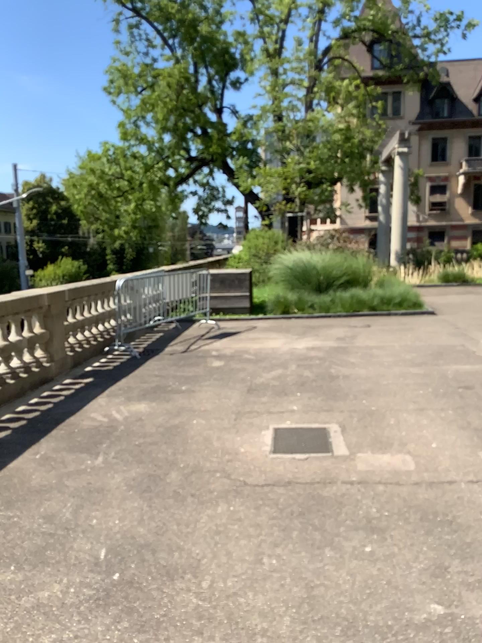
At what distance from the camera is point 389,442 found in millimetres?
3760

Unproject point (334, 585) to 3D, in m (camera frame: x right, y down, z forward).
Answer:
(0.41, 1.18, 2.29)

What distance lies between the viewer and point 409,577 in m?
2.31

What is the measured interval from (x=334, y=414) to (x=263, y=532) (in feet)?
6.01

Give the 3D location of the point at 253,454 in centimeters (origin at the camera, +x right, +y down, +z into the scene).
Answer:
(10, 100, 374)

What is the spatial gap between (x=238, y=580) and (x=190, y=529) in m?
0.51

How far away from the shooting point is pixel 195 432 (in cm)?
425

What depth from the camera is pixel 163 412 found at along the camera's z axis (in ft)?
15.8

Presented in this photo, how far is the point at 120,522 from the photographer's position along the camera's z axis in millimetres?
2920

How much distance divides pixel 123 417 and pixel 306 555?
8.60 feet

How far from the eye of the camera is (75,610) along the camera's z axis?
2.22m

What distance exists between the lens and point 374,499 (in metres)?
3.00

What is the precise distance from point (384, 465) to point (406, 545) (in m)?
0.90

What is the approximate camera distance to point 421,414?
4.23m

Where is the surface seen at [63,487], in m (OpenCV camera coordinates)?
(-1.15, 1.12, 3.40)

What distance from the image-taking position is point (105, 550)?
2.66 metres
